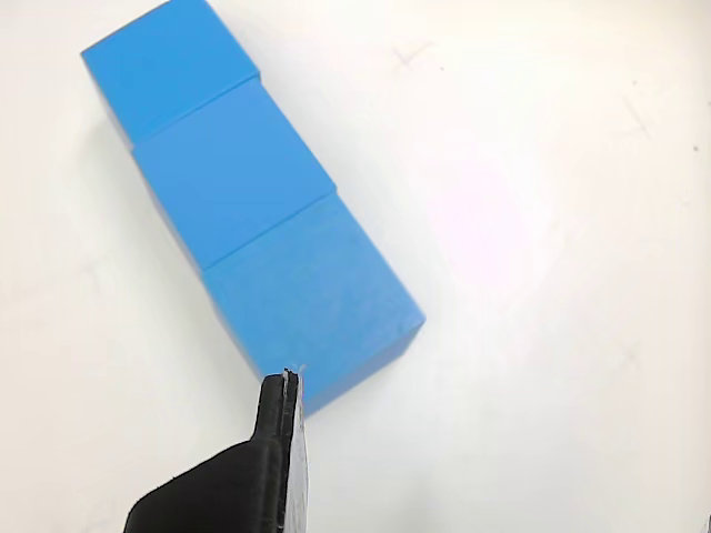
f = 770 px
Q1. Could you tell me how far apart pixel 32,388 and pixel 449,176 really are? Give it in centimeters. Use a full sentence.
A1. In the real scene, pixel 32,388 and pixel 449,176 are separated by 18.2 cm, point to point.

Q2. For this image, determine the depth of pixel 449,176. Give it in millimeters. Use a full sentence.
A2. Pixel 449,176 sits 297 mm from the camera.

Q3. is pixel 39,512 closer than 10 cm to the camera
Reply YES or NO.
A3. NO

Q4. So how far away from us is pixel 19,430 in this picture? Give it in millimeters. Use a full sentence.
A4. Measured from the camera, pixel 19,430 is 254 mm away.

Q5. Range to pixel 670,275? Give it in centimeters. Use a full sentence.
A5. Pixel 670,275 has a depth from the camera of 29.2 cm.

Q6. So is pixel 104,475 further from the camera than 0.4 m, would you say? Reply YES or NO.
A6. NO

